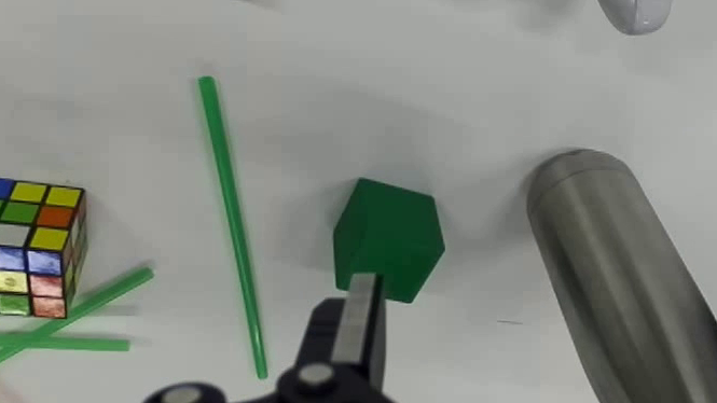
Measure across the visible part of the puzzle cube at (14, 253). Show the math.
Real size ≈ 7.6 cm
Edges: (7, 316), (24, 180)
Size in the image = √((24 − 7)² + (316 − 180)²) = 137 px
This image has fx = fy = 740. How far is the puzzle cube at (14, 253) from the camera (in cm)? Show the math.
Depth = focal length × real size ÷ size in the image = 740 × 7.6 ÷ 137 = 41.1 cm
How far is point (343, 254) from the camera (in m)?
0.433
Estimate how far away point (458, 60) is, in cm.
39.9
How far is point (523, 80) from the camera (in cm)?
41.3
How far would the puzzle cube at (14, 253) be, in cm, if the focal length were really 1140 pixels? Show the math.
Depth = focal length × real size ÷ size in the image = 1140 × 7.6 ÷ 137 = 63.2 cm
